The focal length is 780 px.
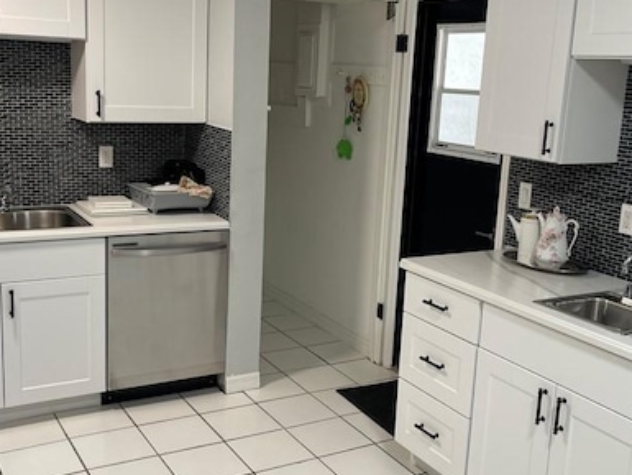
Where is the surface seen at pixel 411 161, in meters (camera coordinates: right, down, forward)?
(0.50, -0.40, 4.10)

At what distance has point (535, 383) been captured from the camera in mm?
2584

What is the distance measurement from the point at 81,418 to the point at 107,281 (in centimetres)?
65

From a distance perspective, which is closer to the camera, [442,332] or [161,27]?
[442,332]

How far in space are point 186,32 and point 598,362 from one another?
248 centimetres

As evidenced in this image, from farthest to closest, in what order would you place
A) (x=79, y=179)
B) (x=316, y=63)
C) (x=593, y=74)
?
1. (x=316, y=63)
2. (x=79, y=179)
3. (x=593, y=74)

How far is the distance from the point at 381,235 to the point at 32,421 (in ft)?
6.60

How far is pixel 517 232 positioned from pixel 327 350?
175 cm

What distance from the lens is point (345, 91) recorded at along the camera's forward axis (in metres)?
4.52

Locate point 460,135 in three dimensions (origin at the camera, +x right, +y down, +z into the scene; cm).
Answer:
(71, -50, 382)

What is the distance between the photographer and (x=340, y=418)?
3.74 metres

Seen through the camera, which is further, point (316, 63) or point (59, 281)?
point (316, 63)

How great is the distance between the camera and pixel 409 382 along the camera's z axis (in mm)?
3207

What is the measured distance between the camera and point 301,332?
4.88 m

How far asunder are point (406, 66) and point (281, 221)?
67.0 inches

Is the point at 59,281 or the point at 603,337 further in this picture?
the point at 59,281

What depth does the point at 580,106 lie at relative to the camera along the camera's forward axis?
9.30 feet

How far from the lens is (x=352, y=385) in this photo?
4.14m

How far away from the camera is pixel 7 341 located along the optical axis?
339 cm

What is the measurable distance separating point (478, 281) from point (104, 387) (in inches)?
73.3

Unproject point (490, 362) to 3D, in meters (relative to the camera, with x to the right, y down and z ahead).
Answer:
(0.62, 0.44, 2.78)

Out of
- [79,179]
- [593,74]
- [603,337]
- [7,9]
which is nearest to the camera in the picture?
[603,337]

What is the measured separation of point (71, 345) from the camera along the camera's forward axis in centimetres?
354
